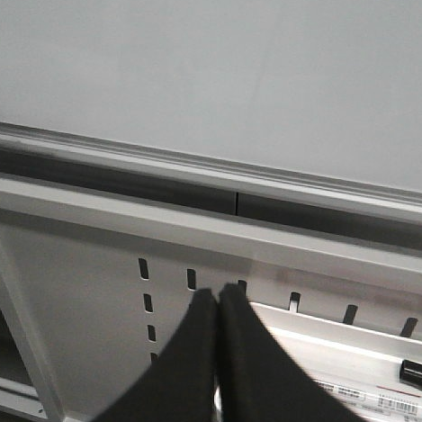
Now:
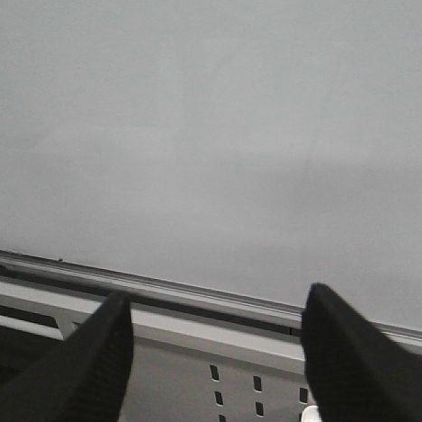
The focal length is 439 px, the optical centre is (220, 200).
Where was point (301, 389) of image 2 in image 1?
[240, 282]
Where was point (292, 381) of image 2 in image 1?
[229, 270]
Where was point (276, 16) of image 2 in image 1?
out of view
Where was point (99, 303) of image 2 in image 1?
[7, 178]
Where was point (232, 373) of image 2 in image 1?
[164, 268]
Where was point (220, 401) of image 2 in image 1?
[150, 307]
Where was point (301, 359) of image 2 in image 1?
[242, 235]
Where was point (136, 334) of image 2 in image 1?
[51, 216]
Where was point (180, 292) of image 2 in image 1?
[103, 152]
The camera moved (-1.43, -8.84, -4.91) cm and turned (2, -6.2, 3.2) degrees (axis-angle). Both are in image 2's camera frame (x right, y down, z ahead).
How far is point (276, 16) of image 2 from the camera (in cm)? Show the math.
In image 1: out of view, so can't triangulate
Estimated depth ≈ 20.3 cm
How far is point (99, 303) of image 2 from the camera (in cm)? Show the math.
In image 1: (7, 178)
Lens distortion: small
Corrected for the turn = (7, 178) rotated by (-2, 6.2, -3.2) degrees = (63, 204)
Shift in y = 204 − 303 = -99 px
Pixels from centre = 204 − 200 = 4 px
Depth = (focal length × move down − pixels from centre × move ahead) ÷ shift = (439 × (-8.84) − 4 × (-4.91)) ÷ (-99) = (-3880.76 − (-19.64)) ÷ (-99) = -3861.12 ÷ (-99) = 39.0 cm
